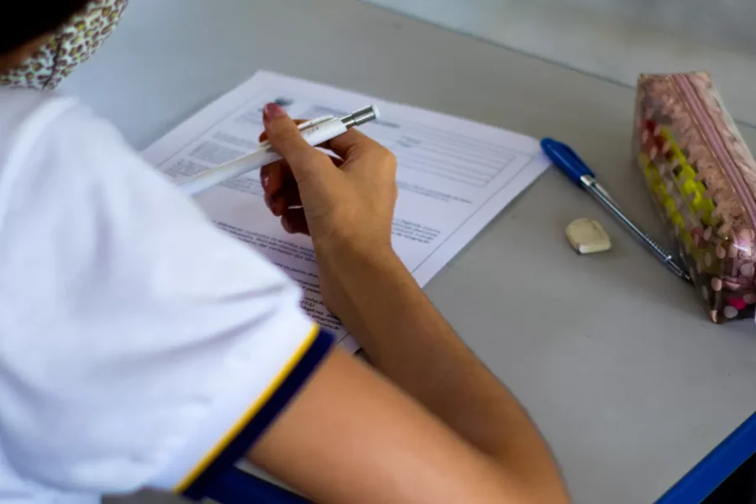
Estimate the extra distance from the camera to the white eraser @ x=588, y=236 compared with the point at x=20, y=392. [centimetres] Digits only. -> 22.0
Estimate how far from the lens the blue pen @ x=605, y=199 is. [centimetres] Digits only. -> 65.5
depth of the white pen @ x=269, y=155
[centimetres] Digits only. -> 61.5
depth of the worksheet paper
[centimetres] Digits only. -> 69.3
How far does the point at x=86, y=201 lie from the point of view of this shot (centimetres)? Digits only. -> 41.4
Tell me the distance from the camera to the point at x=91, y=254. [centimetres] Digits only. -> 41.0
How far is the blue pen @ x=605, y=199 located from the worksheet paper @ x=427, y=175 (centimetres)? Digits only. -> 11.6
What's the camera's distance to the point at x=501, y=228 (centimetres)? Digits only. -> 65.1
